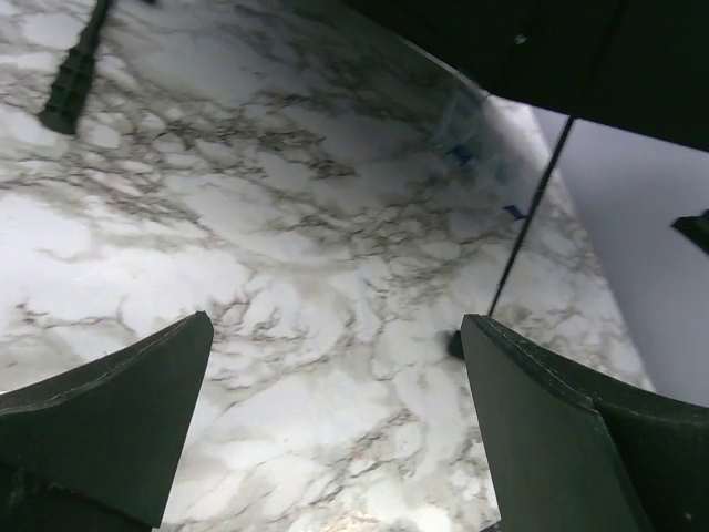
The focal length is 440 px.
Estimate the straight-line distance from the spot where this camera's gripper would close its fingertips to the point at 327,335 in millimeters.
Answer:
237

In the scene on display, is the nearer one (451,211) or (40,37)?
(40,37)

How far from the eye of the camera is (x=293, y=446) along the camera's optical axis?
0.323m

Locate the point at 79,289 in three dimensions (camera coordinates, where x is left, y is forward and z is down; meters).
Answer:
(0.182, 0.280, 0.012)

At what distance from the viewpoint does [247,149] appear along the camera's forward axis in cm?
41.4

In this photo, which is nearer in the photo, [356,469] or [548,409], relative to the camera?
[548,409]

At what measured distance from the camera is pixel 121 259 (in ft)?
0.996

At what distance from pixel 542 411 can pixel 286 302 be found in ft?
0.981

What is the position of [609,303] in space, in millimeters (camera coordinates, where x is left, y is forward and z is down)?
(-454, 774, 57)

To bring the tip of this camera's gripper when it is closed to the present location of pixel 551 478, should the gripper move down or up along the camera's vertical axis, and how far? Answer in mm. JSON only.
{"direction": "down", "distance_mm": 23}

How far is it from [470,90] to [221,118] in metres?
0.535

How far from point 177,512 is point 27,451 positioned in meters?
0.242

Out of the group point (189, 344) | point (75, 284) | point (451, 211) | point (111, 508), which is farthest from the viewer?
point (451, 211)

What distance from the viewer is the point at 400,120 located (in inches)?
23.66

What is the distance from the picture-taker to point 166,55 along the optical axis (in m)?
0.402

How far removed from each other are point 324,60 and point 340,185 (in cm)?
19.3

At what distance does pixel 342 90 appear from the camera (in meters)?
0.548

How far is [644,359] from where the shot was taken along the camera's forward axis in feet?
2.501

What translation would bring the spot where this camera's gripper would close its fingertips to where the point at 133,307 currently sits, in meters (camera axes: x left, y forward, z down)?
(0.147, 0.147, 0.006)

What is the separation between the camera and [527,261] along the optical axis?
25.71 inches

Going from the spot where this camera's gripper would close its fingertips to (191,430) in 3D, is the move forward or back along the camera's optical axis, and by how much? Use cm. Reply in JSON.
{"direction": "forward", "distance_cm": 13.7}

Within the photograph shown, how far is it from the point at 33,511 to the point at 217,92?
0.421 m

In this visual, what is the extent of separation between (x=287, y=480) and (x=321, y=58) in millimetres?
486

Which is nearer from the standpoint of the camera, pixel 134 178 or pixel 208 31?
pixel 134 178

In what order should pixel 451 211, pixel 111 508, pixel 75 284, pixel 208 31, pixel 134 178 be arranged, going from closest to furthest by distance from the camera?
pixel 111 508 → pixel 75 284 → pixel 134 178 → pixel 208 31 → pixel 451 211

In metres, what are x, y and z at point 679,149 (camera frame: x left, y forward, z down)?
(-0.565, 0.752, -0.214)

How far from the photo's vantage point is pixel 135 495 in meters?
0.096
